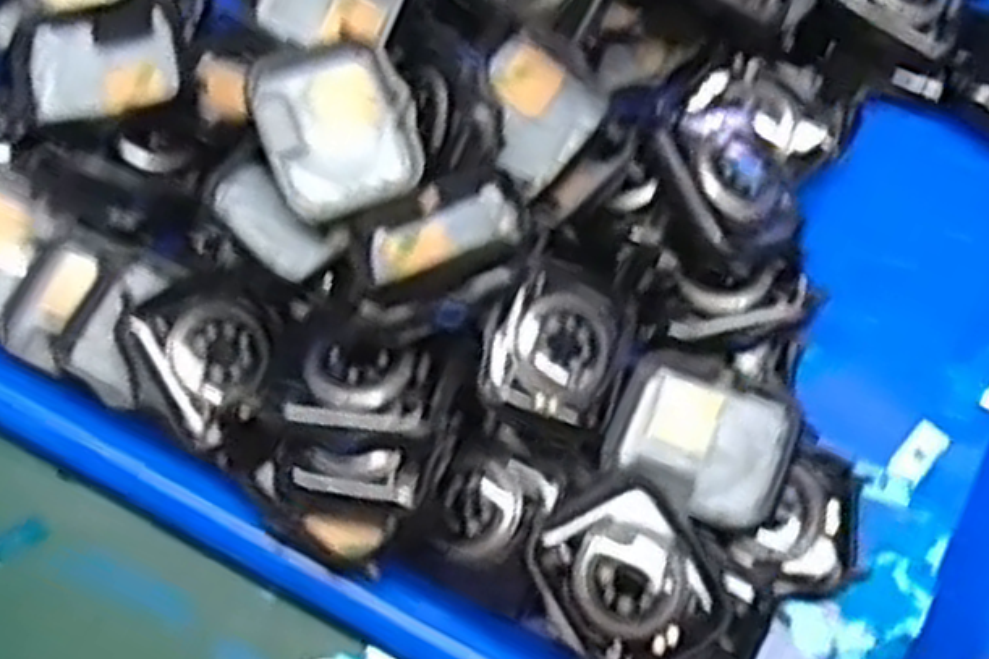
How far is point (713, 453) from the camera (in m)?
0.299
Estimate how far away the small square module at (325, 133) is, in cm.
31.5
